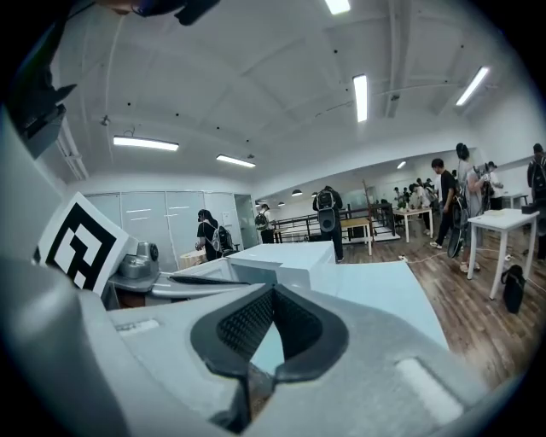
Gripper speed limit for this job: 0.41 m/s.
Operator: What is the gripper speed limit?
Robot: The gripper speed limit is 0.41 m/s.
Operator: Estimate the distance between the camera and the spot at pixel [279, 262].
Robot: 0.40 m
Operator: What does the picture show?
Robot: A fisheye view past a gripper with dark jaws shows a large white room with a wood-look floor, tables and several people standing around.
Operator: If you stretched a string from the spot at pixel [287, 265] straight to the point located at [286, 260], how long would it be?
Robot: 0.05 m
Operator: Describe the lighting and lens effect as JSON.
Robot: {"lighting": "bright ceiling strip lights", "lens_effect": "fisheye distortion with dark corners"}
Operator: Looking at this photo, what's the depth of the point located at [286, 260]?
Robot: 0.41 m
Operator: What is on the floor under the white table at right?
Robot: A dark bag
